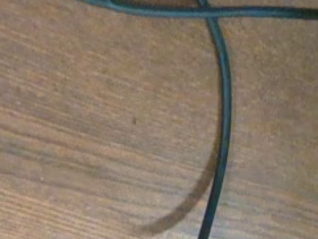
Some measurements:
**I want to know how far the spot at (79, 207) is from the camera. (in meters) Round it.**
About 0.23 meters.

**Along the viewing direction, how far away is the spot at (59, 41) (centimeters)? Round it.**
About 22 centimeters.

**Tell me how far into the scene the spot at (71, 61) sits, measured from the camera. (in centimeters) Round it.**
About 22 centimeters.

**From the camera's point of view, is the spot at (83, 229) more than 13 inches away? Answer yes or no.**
No.

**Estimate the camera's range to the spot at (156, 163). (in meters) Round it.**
About 0.24 meters.

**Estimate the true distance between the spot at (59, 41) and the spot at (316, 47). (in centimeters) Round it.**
About 15 centimeters.

